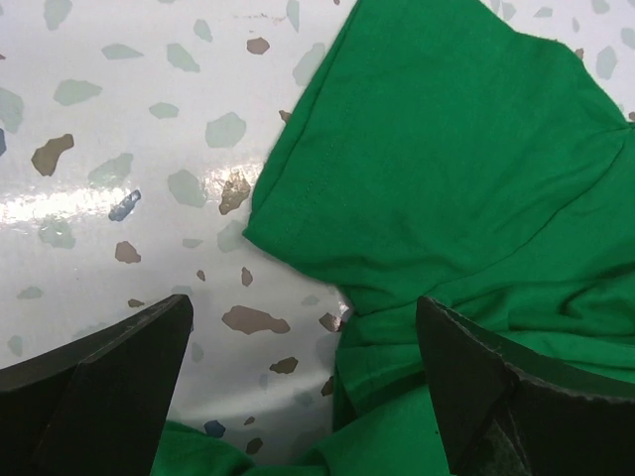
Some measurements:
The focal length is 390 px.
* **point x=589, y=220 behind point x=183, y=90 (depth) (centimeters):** 5.7
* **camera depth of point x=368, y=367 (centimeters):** 17.9
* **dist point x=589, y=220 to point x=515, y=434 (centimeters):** 19.8
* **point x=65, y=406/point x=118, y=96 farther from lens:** point x=118, y=96
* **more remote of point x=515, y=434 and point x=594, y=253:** point x=594, y=253
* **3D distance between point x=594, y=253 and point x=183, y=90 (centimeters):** 24.2
